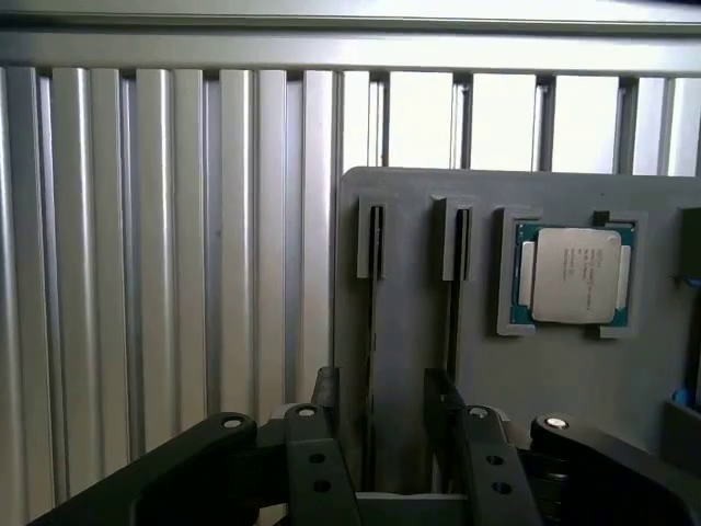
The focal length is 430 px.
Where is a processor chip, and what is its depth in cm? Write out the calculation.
Pixel: (577, 260)
Edge pixels: (573, 322), (579, 228)
Span in the image = √((579 − 573)² + (322 − 228)²) = 94 px
Real span ≈ 4.2 cm
Depth = focal length × real span / span in the image = 430 × 4.2 / 94 = 19.2 cm
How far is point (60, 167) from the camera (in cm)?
20.9
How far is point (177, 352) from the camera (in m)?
0.216
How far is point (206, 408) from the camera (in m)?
0.216
